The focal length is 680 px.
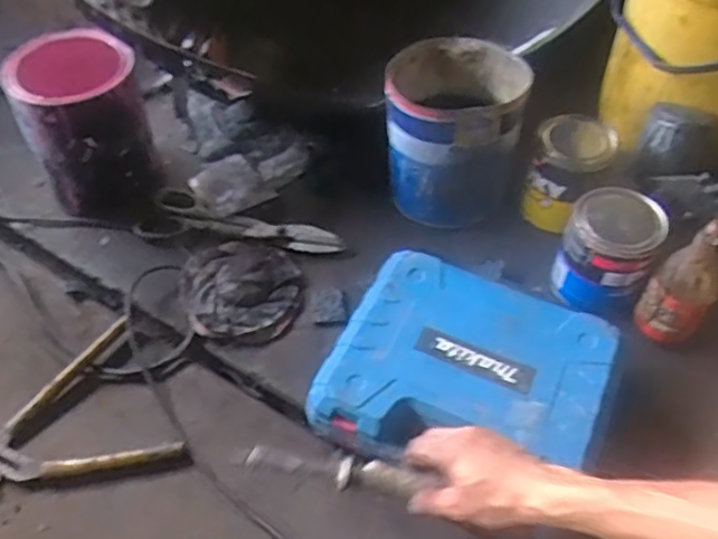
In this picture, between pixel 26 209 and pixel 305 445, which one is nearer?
pixel 305 445

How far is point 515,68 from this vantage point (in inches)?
32.94

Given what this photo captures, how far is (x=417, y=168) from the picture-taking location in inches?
33.54

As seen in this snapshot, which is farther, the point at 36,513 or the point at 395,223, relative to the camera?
the point at 395,223

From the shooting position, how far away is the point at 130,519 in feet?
2.222

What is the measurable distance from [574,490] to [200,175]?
2.166 feet

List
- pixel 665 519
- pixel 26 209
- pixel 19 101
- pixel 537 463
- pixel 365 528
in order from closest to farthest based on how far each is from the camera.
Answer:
1. pixel 665 519
2. pixel 537 463
3. pixel 365 528
4. pixel 19 101
5. pixel 26 209

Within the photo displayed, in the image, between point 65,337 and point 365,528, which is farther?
point 65,337

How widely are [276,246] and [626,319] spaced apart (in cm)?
43.4

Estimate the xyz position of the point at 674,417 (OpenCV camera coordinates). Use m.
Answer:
(0.346, 0.162, 0.768)

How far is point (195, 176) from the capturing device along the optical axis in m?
0.958

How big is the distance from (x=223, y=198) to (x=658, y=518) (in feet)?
2.186

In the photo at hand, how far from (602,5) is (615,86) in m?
0.112

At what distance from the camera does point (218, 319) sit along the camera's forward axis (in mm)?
812

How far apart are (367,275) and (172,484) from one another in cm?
34.2

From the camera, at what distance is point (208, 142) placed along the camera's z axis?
3.248ft

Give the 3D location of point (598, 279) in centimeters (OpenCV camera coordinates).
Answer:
(27.2, 1.0, 78.7)

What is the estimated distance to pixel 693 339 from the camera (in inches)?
30.69

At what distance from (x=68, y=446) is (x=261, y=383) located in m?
0.222

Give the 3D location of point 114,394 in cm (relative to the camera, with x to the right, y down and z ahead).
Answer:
(-28.1, 14.3, 77.3)

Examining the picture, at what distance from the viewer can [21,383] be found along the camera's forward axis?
788 millimetres

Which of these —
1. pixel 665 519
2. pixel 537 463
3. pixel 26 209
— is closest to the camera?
pixel 665 519

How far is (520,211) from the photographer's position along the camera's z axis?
2.911 ft
